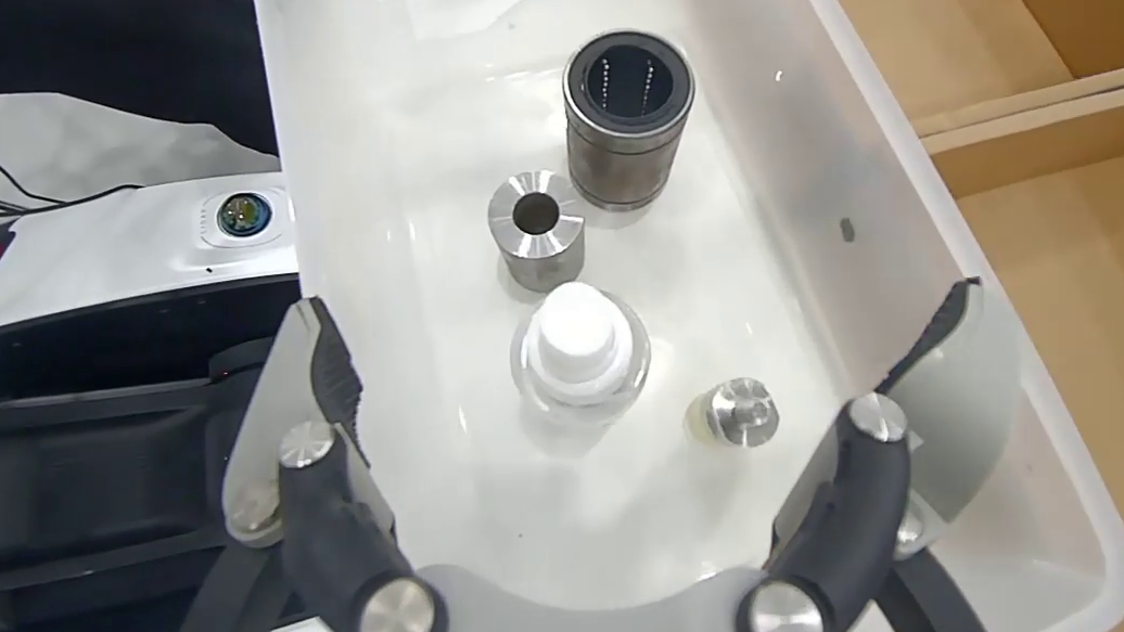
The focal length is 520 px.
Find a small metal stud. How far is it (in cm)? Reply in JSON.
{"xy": [736, 412], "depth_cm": 18.3}
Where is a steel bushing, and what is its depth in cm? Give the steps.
Pixel: (538, 242)
Opposite edges: (498, 248), (588, 207)
Size in the image = sqrt((588 - 498)**2 + (248 - 207)**2) = 99 px
Physical size ~ 3.8 cm
Depth = focal length * physical size / size in the image = 520 * 3.8 / 99 = 20.0 cm
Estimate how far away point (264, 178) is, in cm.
51.9
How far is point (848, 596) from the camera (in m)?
0.064
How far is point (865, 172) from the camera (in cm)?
18.2
